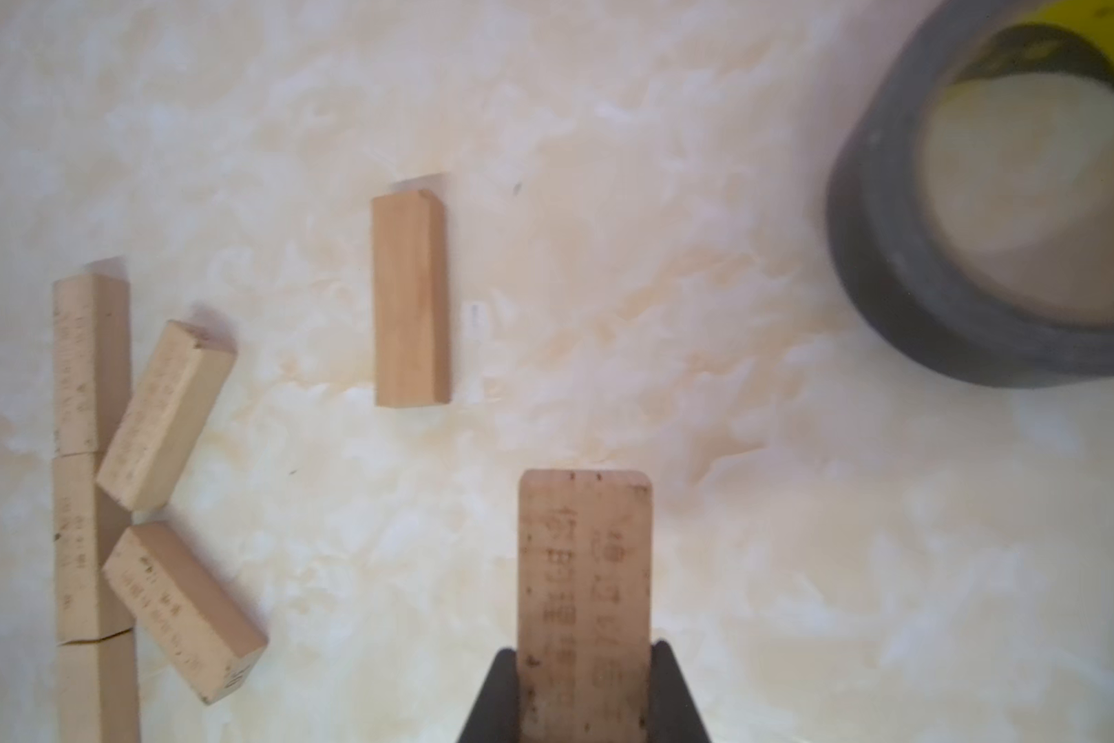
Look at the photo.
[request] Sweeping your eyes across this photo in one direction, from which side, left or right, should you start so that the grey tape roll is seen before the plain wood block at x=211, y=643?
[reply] right
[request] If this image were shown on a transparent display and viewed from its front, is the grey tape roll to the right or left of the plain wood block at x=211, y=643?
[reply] right
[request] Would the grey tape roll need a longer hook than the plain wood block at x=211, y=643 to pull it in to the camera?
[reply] no
